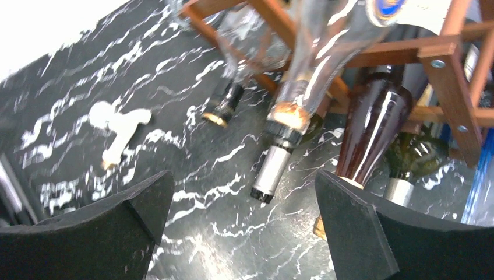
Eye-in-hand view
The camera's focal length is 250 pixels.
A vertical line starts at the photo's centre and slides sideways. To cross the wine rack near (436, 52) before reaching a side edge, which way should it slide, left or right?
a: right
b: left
a
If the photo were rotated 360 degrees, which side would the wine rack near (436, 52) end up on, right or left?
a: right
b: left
a
